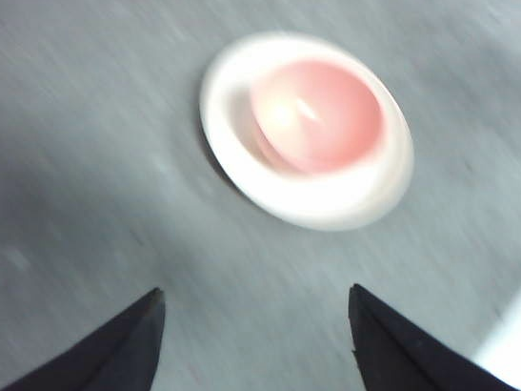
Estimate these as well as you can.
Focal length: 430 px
| distance from fingertips to the white plate near <351, 196> | 0.286 metres. |
